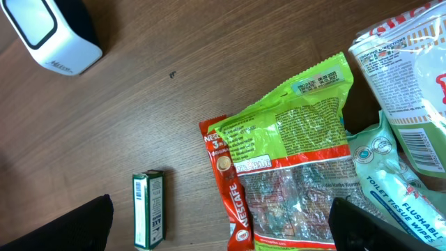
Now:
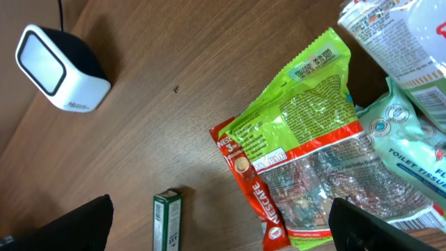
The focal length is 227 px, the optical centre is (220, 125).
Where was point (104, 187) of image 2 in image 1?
[70, 157]
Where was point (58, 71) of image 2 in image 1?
[48, 24]
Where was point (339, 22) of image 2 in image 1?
[350, 49]
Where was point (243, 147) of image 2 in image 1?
[229, 146]
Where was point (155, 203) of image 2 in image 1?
[126, 184]
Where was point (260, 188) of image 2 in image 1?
[237, 190]
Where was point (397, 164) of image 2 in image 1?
[370, 192]
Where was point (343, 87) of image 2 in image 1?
[339, 110]
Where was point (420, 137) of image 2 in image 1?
[397, 170]
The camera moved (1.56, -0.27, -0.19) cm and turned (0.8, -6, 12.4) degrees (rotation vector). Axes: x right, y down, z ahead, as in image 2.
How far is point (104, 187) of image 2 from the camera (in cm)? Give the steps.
Match in image 1: (70, 157)
Lens distortion: small
With the camera's turn undone = (70, 157) rotated by (-0.8, 6, -12.4) degrees = (111, 186)
Parallax in x = 111 - 104 = 7 px, too small to triangulate
Depth by eye ≈ 41.7 cm
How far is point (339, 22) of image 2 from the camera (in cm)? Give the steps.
Match in image 1: (350, 49)
Lens distortion: small
With the camera's turn undone = (350, 49) rotated by (-0.8, 6, -12.4) degrees = (362, 17)
Parallax in x = 362 - 339 = 23 px
Pixels from centre = 362 - 220 = 142 px
Depth = (focal length · move right - pixels from centre · move ahead) / parallax = (227 · 1.56 - 142 · (-0.19)) / 23 = (354.12 - (-26.98)) / 23 = 381.1 / 23 = 16.6 cm
